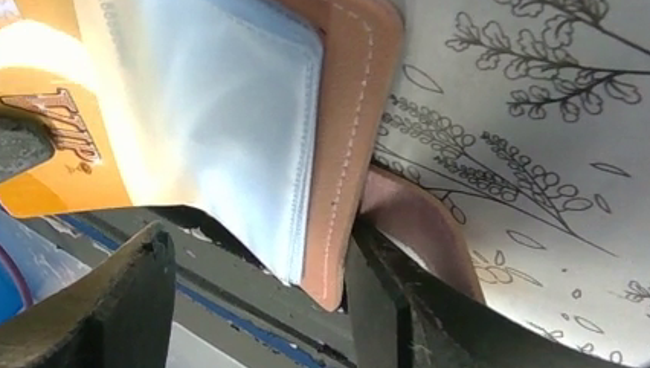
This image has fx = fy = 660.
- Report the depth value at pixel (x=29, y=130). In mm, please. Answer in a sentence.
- From the viewpoint of this photo, pixel (x=29, y=130) is 144 millimeters away.
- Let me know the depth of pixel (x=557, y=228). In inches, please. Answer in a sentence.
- The distance from the camera to pixel (x=557, y=228) is 4 inches.
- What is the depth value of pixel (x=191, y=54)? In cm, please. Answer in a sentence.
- Measured from the camera, pixel (x=191, y=54) is 12 centimeters away.
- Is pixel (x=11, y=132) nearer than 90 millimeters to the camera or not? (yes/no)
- No.
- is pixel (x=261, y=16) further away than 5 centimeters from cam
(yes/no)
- Yes.
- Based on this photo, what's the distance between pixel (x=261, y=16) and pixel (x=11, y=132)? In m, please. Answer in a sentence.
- The actual distance between pixel (x=261, y=16) and pixel (x=11, y=132) is close to 0.07 meters.
